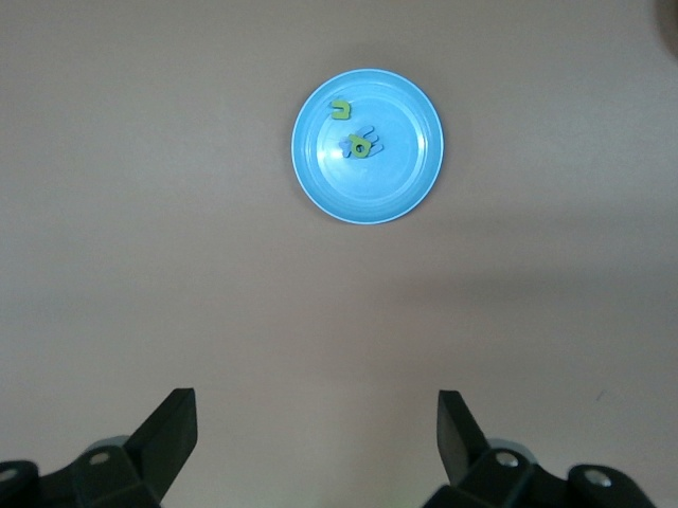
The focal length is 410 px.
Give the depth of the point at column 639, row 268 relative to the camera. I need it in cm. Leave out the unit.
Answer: 57
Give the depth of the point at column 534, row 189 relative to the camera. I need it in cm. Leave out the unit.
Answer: 56
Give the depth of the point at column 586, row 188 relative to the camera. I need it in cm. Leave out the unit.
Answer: 56
